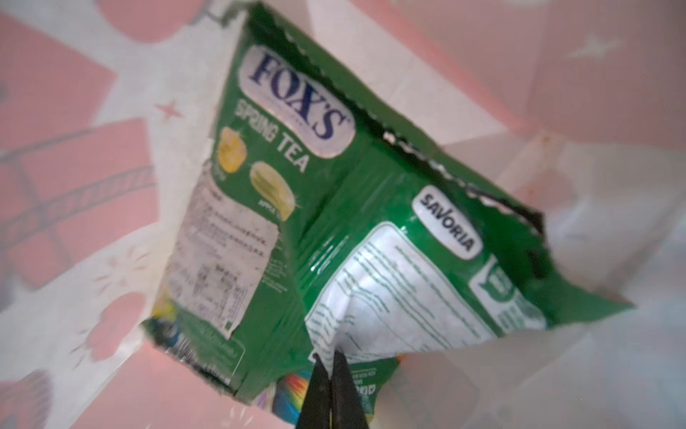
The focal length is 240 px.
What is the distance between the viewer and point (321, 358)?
0.090 metres

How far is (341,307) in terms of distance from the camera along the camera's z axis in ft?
0.295

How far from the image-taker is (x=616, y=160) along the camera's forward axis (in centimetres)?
8.4

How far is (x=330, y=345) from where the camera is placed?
91 mm

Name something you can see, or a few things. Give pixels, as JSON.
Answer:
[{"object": "sixth packet", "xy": [334, 222]}]

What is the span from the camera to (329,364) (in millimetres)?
86

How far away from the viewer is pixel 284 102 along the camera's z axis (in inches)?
2.69

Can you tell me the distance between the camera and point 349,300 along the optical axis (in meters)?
0.089

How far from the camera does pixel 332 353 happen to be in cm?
9.1

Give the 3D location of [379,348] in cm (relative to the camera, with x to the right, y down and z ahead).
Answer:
(1.9, 4.3, 9.5)
